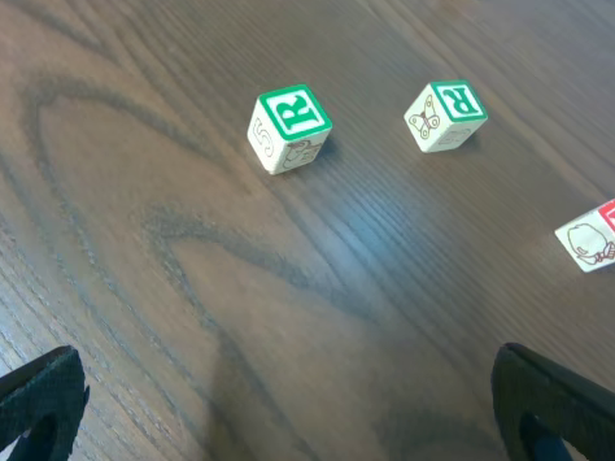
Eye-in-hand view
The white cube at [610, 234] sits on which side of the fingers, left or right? Hmm, right.
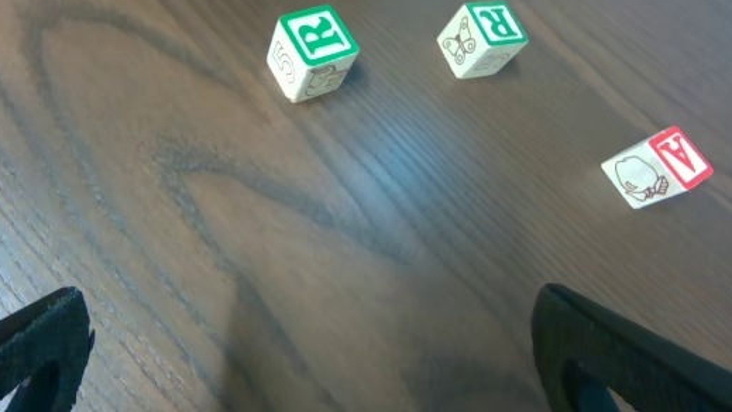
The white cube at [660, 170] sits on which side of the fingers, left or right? Hmm, right.
